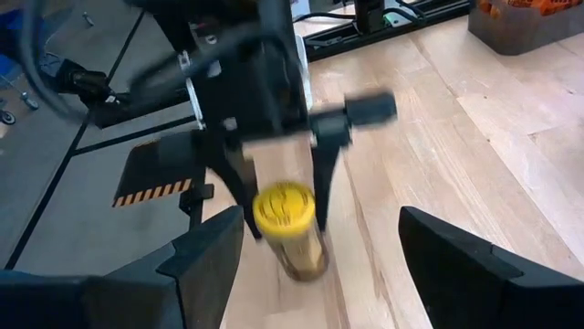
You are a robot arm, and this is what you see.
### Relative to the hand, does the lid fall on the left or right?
Going by the photo, left.

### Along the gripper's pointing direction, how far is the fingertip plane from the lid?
102 millimetres in the pointing direction.

